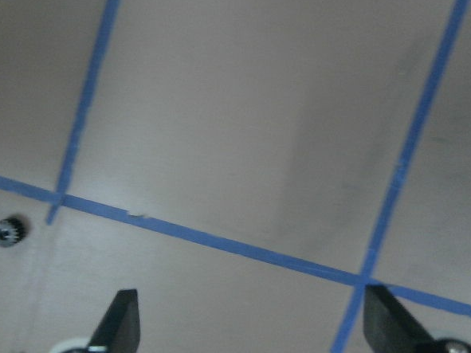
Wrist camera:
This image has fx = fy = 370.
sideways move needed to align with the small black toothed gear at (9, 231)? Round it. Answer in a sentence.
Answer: The horizontal offset in the image from the tool tip to the small black toothed gear at (9, 231) is 0.19 m to the left.
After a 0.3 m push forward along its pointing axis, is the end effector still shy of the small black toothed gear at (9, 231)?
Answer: No
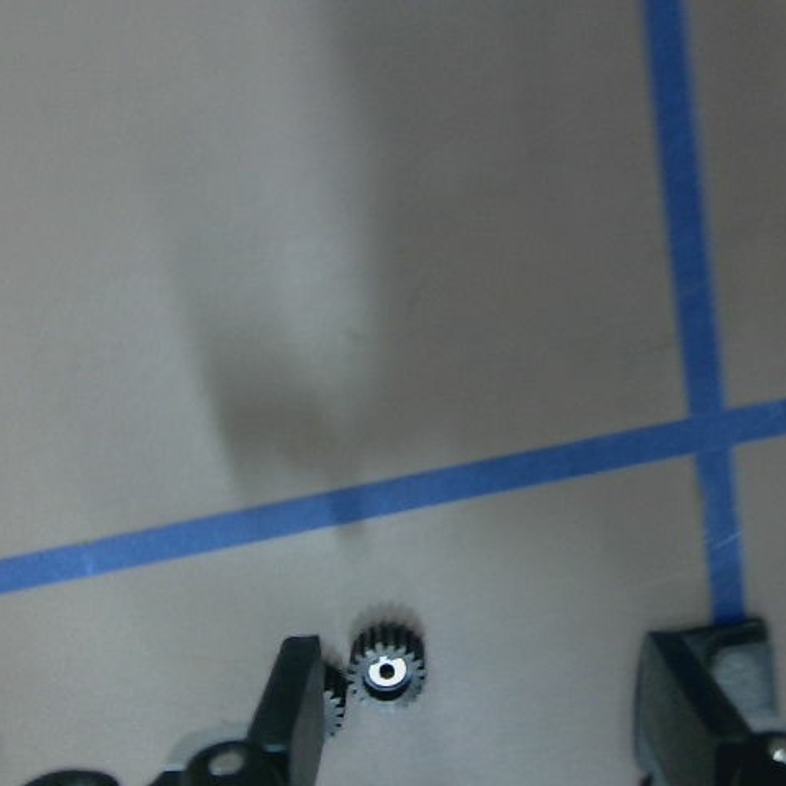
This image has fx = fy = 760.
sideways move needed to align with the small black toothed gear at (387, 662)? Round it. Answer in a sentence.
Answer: The horizontal offset in the image from the tool tip to the small black toothed gear at (387, 662) is 0.02 m to the left.
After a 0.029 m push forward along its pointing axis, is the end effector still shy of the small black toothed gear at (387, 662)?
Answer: Yes
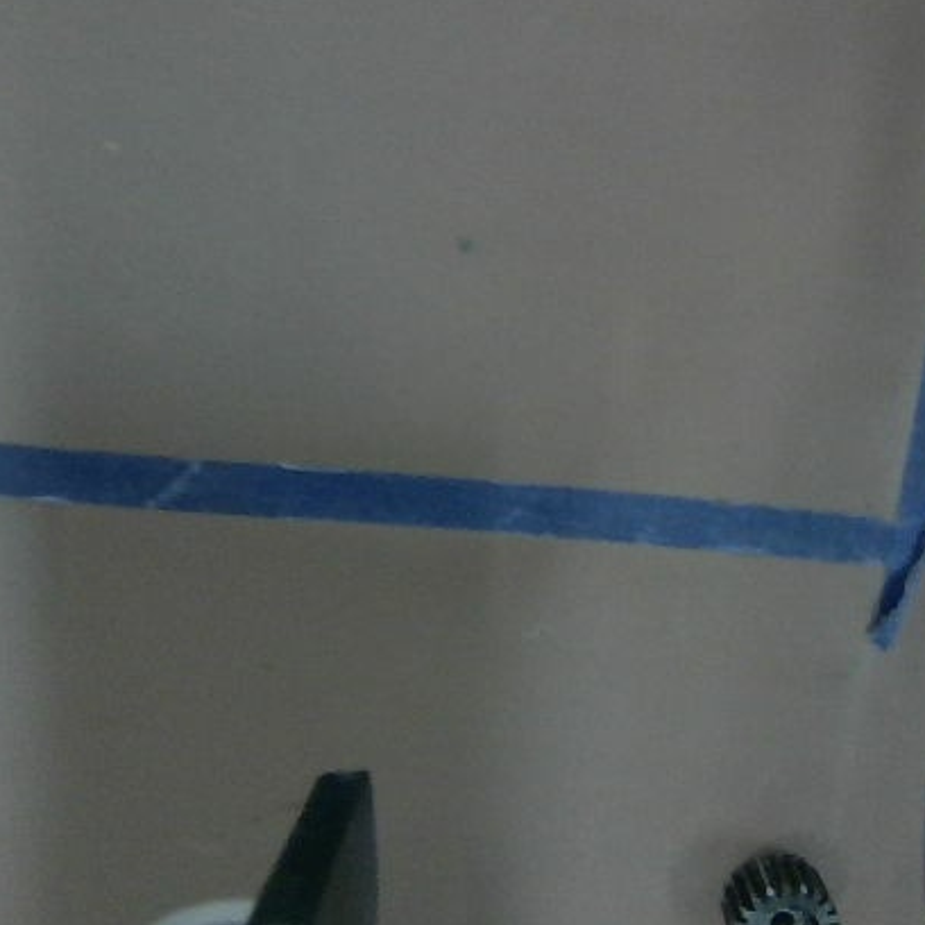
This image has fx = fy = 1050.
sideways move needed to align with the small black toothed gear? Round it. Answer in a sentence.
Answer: The horizontal offset in the image from the tool tip to the small black toothed gear is 0.03 m to the right.
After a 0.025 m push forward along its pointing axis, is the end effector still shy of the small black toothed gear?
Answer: Yes
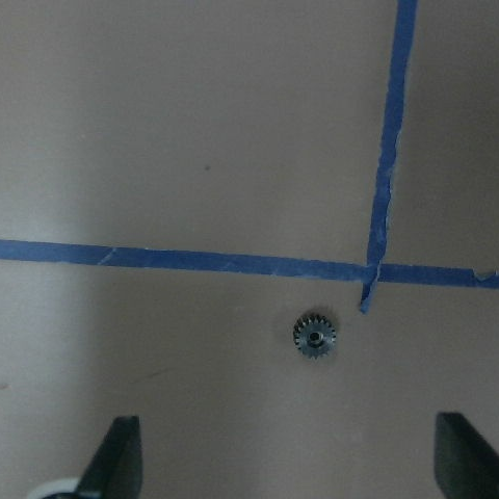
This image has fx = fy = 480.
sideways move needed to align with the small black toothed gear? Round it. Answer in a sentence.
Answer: The horizontal offset in the image from the tool tip to the small black toothed gear is 0.02 m to the right.
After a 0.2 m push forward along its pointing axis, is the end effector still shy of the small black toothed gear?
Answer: No
